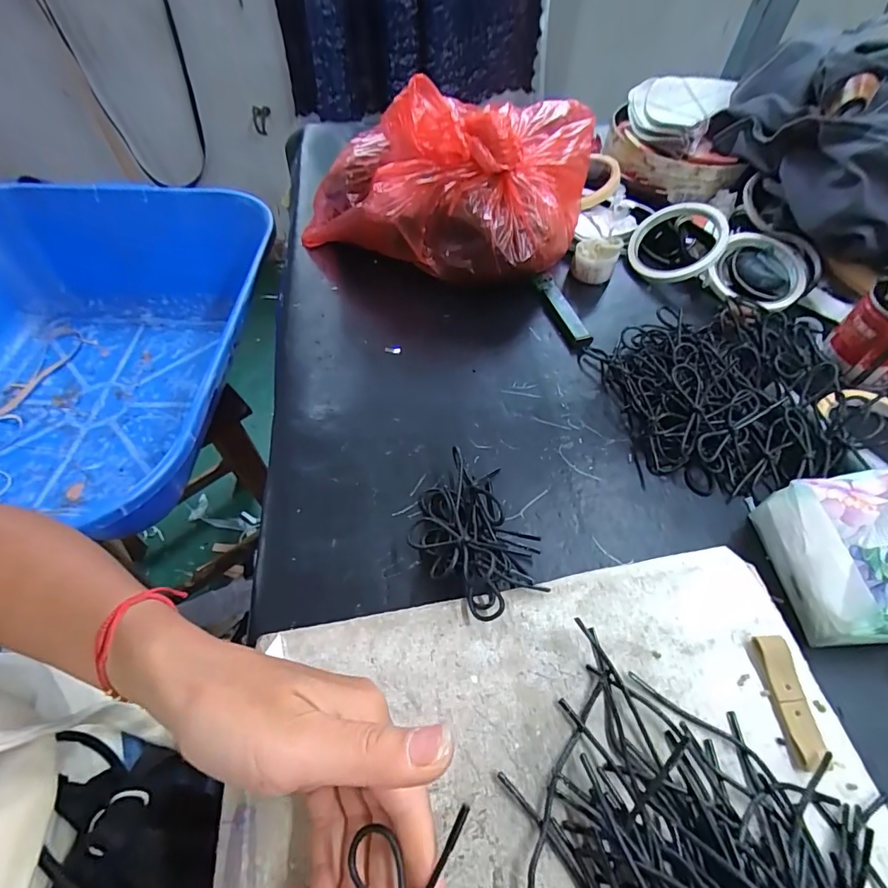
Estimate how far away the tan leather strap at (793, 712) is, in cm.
24.7
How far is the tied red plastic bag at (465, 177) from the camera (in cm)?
47.6
